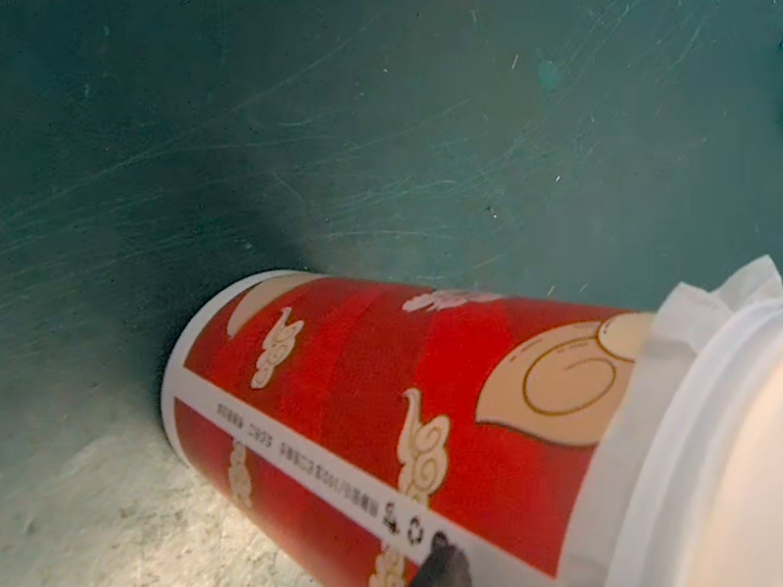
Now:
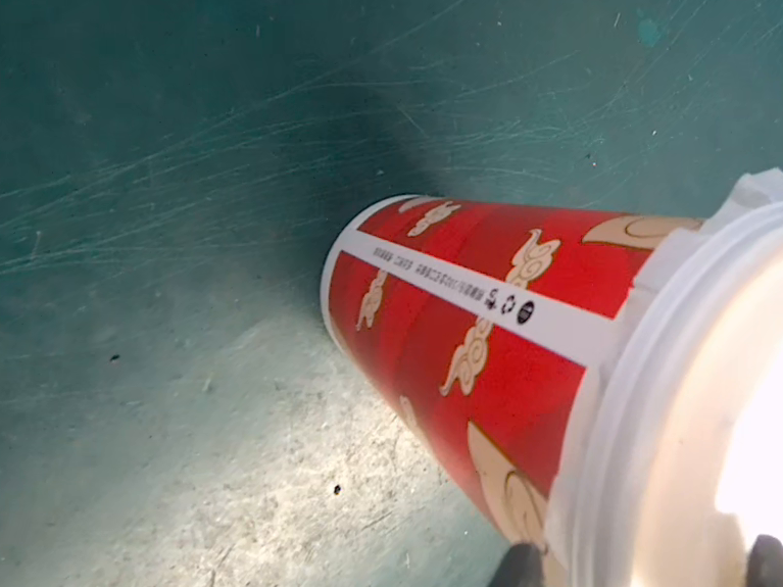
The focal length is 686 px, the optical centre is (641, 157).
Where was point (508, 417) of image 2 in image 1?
moved
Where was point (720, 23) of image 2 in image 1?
[621, 62]
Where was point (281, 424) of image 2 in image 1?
[127, 557]
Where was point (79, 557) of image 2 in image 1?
out of view
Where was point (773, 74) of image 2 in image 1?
[675, 110]
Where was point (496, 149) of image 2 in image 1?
[385, 209]
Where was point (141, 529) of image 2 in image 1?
out of view
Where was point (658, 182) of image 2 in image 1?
[564, 230]
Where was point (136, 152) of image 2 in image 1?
out of view
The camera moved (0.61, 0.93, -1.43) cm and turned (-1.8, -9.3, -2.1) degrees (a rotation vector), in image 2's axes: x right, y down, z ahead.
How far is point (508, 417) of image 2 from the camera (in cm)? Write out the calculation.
Same point in image 1: it moved, so can't triangulate
Depth by eye ~ 12.6 cm
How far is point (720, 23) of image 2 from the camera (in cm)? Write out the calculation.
Same point in image 1: (621, 62)
Lens distortion: small, but non-square pixels can throw off triangulation
Depth by eye ~ 33.9 cm
